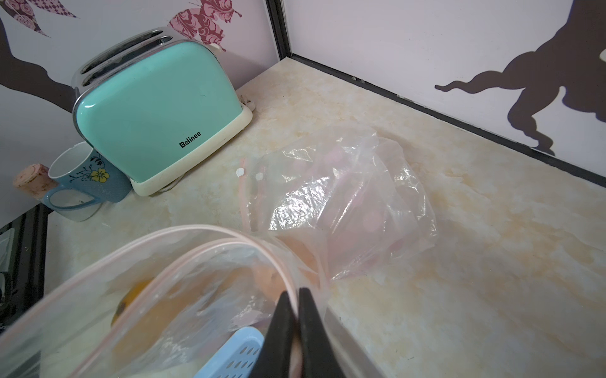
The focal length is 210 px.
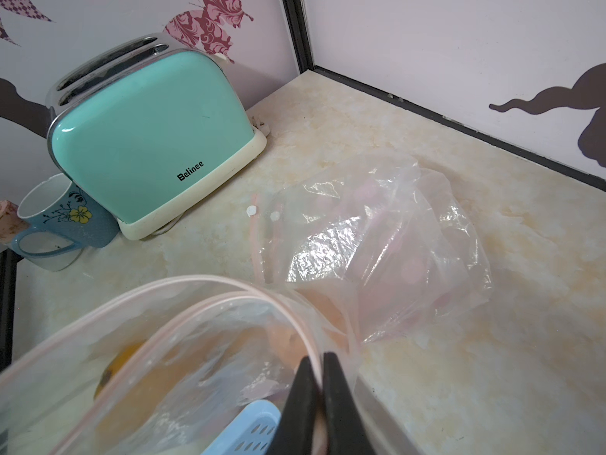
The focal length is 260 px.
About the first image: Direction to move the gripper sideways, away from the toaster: right.
